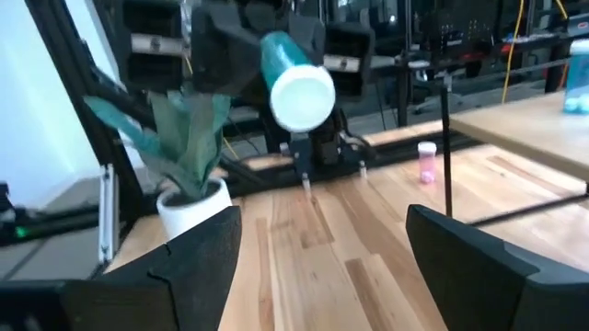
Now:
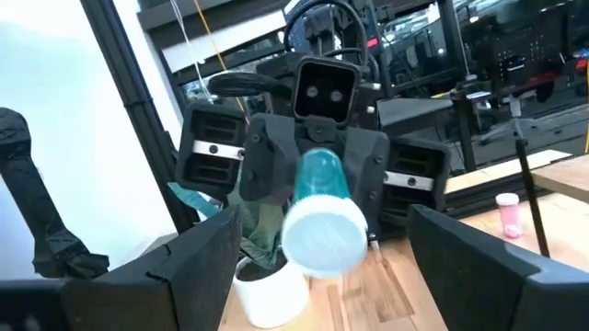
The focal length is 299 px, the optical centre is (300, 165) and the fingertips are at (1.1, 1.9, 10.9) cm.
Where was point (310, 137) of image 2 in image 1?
[252, 26]
